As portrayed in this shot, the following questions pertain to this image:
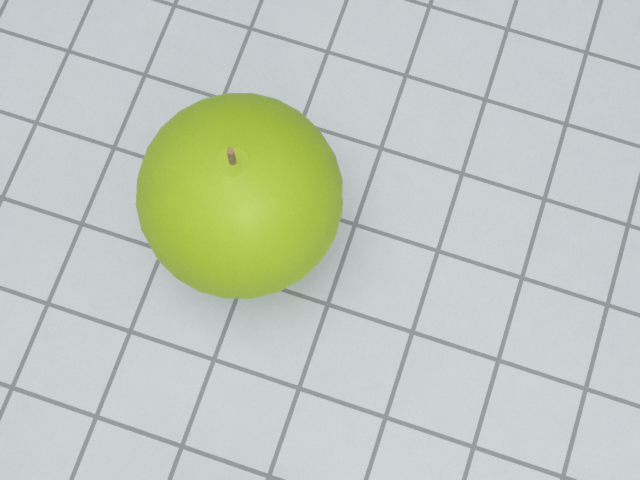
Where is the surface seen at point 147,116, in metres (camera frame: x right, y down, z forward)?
(-0.072, -0.052, 0.421)

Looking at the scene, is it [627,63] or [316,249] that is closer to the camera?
[316,249]

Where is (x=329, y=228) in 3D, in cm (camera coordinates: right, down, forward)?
(0.3, -0.4, 35.9)

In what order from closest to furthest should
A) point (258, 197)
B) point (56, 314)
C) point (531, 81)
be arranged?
point (258, 197) < point (56, 314) < point (531, 81)

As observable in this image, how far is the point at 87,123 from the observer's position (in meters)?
0.42

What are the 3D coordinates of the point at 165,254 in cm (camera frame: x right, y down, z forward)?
(-5.4, 0.5, 35.5)

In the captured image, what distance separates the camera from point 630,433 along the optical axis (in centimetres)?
38.4

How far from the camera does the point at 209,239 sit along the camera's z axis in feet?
1.12

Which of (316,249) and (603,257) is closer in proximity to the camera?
(316,249)

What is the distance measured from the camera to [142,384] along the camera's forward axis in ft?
1.28

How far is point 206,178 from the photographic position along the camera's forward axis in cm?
34.0

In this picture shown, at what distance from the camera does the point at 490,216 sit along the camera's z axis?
0.41 meters

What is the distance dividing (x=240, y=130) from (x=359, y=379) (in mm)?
110

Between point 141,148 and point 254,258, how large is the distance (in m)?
0.10

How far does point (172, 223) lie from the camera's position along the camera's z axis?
34.5 centimetres

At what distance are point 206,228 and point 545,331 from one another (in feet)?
0.47

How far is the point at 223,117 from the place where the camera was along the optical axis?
349 millimetres

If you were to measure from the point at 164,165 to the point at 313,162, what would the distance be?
51 mm

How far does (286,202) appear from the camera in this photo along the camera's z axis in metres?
0.34

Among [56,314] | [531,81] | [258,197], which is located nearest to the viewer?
[258,197]

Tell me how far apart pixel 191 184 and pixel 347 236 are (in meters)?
0.09

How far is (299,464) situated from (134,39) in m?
0.19
